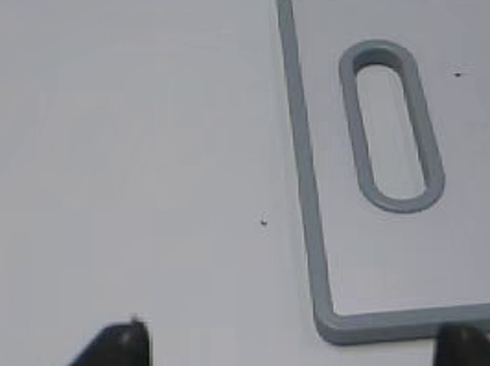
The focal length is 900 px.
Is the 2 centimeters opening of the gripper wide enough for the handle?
no
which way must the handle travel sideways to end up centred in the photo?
left
